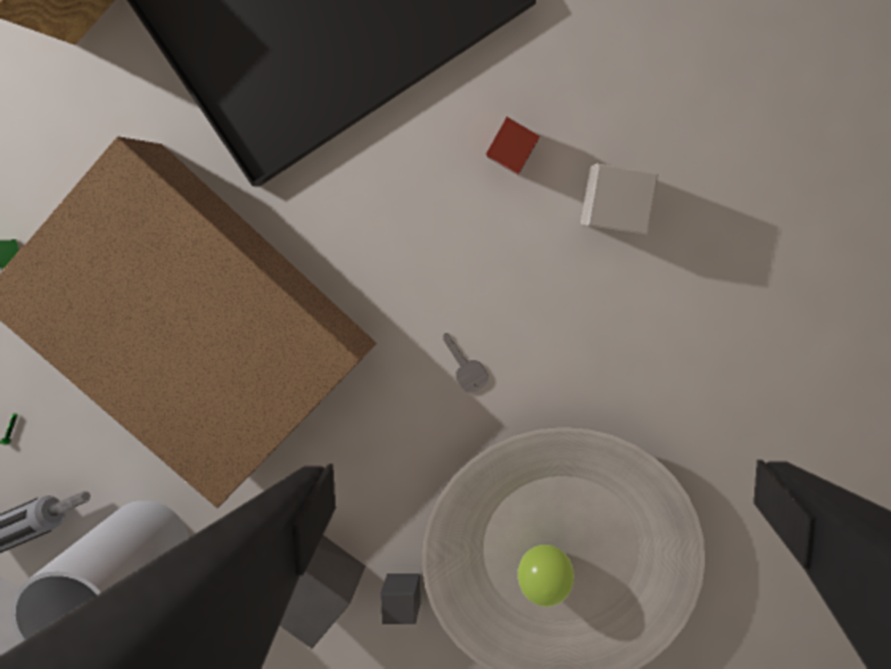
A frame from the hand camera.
Relative to the fingertips, is the block at pixel <619, 198> or the block at pixel <400, 599> nearer?
The block at pixel <619, 198>.
What's the forward offset of the block at pixel <513, 145> from the fingertips along the tool axis in millimetres?
293 mm.
Are the gripper fingertips closer than 800 mm to the key at pixel <466, 368>?
Yes.
In this wrist-cam shot, is the ball at pixel <546, 575> on the left or the right side of the fingers?
Right.
If the gripper moves 400 mm in the direction it points, is it still short of the plate at pixel <579, 515>, or not?
No.
Along the approach direction, how far is the cube at pixel <322, 593> past the fingertips in millimetres?
261 mm.
